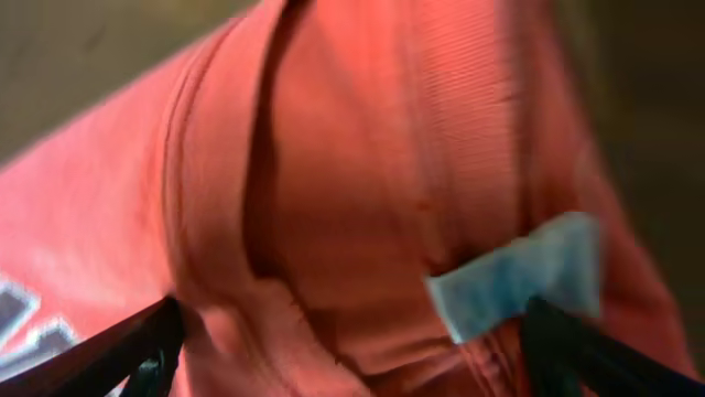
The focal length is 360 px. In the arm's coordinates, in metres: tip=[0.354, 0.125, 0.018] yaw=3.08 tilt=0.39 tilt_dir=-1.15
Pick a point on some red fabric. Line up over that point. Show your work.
Red fabric: at (342, 149)
Spot straight below the gripper: (351, 322)
Gap right in the image ≈ -0.004 m
Gap up in the image ≈ 0.048 m
Image right, in the arm's axes = (cos(yaw), sin(yaw)) = (cos(3.08), sin(3.08)) = (-0.998, 0.062)
Image up, in the arm's axes = (-sin(yaw), cos(yaw)) = (-0.062, -0.998)
Move = gap right × image right + gap up × image up = -0.004 × (-0.998, 0.062) + 0.048 × (-0.062, -0.998) = (0.001, -0.048) m
Goal = tip + move = (0.354, 0.125) + (0.001, -0.048) = (0.355, 0.077) m
Length of the move = √(0.001² + (-0.048)²) = 0.048 m
Lined up before the move (within 0.02 m)? 0.048 ≥ 0.02, so no
